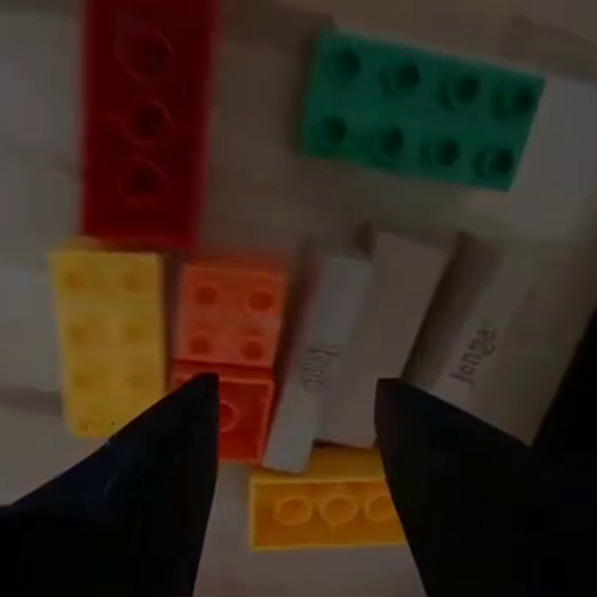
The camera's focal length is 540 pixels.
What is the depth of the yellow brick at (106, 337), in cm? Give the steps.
Real size ~ 3.2 cm
Endpoints: (58, 340), (164, 335)
Size in pixels = sqrt((164 - 58)**2 + (340 - 335)**2) = 106 px
Distance = focal length * real size / size in pixels = 540 * 3.2 / 106 = 16.3 cm
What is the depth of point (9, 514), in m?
0.035
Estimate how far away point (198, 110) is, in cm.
13.9
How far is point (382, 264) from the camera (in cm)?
16.8
